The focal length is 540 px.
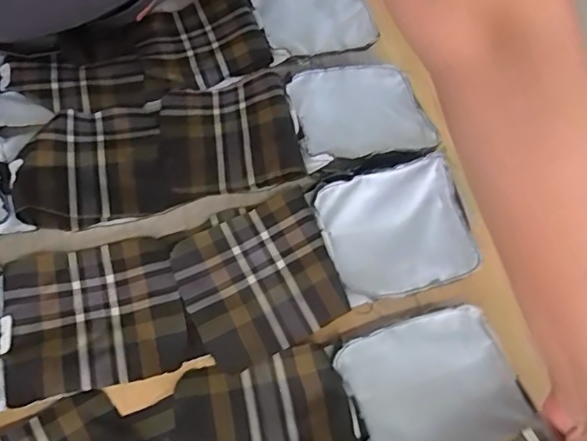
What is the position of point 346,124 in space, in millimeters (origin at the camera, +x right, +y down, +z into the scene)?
(49, -92, 515)

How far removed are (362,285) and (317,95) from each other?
19.5 centimetres

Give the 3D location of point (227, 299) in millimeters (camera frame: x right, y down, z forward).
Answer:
(-55, 64, 442)

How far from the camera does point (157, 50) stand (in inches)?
21.11

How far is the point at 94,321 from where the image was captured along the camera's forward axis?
0.42 m

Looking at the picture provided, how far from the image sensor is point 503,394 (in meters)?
0.43

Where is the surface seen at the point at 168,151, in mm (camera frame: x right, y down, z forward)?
(-120, -66, 499)

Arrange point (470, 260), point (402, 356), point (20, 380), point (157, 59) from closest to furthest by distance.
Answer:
point (20, 380) → point (402, 356) → point (470, 260) → point (157, 59)

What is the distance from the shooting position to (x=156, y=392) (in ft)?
1.36

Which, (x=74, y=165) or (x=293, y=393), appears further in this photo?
(x=74, y=165)

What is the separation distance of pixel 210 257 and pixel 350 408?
0.526 ft

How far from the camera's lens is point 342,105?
527 mm

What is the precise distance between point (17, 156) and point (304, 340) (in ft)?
0.99

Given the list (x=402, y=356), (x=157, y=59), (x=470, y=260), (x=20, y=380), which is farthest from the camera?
(x=157, y=59)

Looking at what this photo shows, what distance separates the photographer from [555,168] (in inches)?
12.01

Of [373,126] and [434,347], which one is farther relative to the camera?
[373,126]

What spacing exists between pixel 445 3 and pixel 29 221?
35.9 cm

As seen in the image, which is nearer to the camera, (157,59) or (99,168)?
(99,168)

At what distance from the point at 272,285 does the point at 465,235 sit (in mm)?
177

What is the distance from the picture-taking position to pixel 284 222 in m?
0.46

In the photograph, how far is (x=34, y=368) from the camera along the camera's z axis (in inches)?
15.28

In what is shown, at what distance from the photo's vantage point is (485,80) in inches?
11.66

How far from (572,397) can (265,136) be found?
31.2 cm
